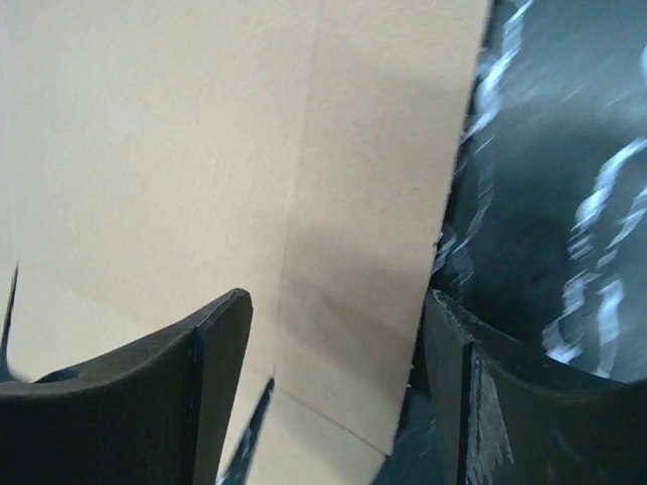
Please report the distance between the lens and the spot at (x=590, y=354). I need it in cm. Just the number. 12.9
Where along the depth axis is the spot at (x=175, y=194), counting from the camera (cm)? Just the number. 20.1
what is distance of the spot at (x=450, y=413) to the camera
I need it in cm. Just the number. 10.6
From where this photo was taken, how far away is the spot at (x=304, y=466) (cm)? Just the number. 18.7
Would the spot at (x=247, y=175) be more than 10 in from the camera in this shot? No.
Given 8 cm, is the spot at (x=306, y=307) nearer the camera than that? No.
